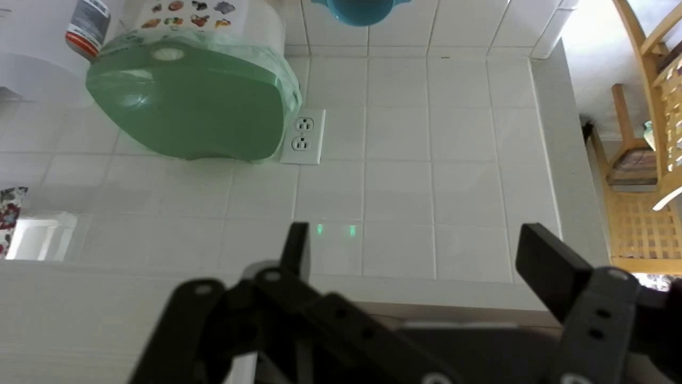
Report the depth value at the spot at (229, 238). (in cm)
64.1 cm.
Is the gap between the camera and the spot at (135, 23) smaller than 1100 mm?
Yes.
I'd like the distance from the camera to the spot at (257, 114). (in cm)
57.8 cm.
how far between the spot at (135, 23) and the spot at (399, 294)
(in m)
0.592 m.
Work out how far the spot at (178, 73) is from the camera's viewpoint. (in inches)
20.4 in.
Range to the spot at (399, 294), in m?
0.296 m.
